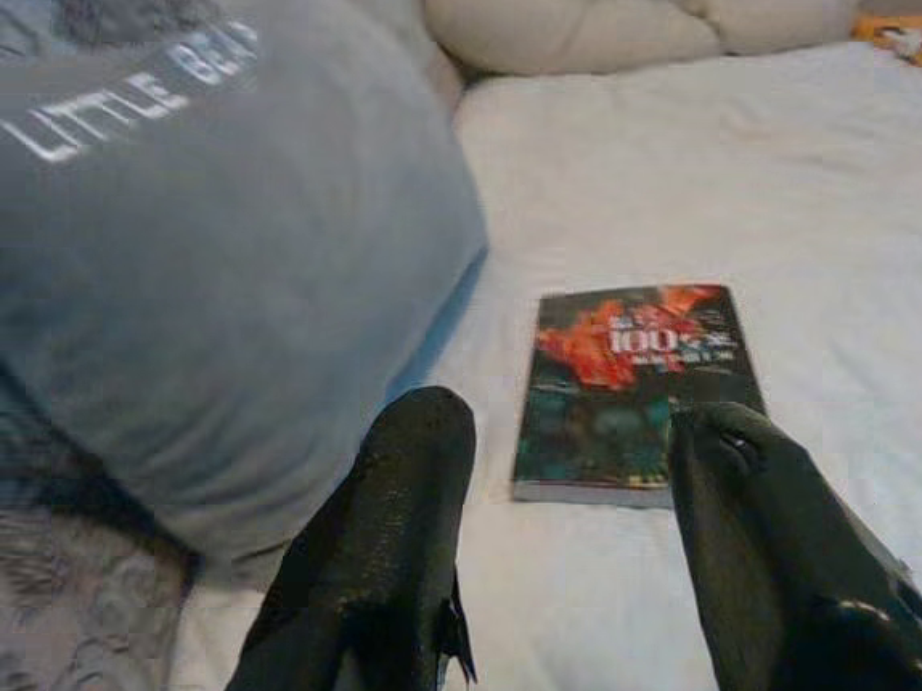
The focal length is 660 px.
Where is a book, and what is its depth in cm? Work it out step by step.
Pixel: (627, 355)
Endpoints: (527, 395), (760, 395)
Span in pixels = 760 − 527 = 233 px
True span ≈ 14.6 cm
Depth = focal length × true span / span in pixels = 660 × 14.6 / 233 = 41.4 cm
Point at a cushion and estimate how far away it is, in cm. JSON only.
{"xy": [244, 230], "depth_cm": 31.0}
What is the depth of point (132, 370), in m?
0.279
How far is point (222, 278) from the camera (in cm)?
29.7
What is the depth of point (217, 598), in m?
0.351
